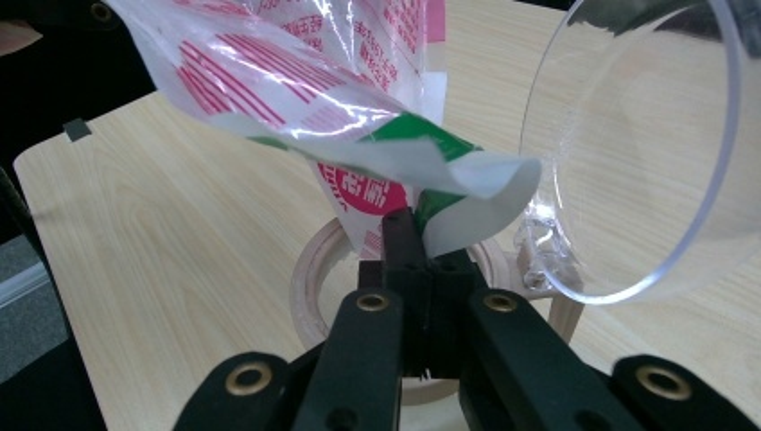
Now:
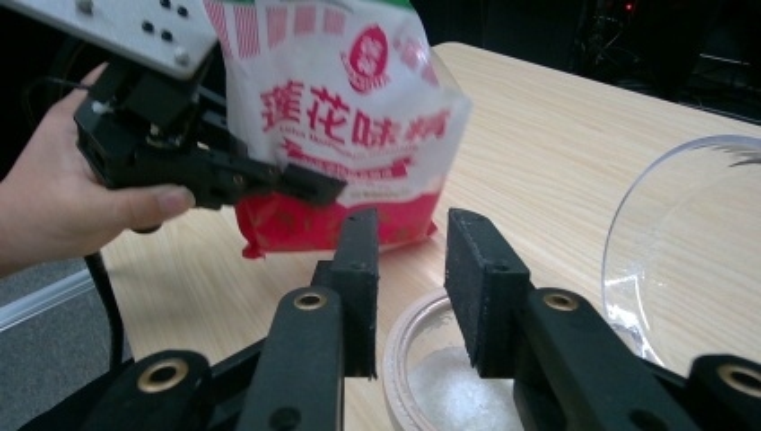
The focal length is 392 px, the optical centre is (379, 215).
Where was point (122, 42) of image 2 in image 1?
out of view
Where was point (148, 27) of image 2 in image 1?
out of view
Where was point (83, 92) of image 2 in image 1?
out of view
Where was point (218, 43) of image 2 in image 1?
out of view
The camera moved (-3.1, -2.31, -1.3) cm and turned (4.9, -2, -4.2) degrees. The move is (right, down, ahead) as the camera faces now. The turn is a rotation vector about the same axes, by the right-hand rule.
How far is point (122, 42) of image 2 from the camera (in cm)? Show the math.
Match in image 1: out of view, so can't triangulate
Depth by eye: about 14.5 cm
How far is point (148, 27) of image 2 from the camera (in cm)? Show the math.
Match in image 1: out of view, so can't triangulate
Depth by eye: about 15.4 cm
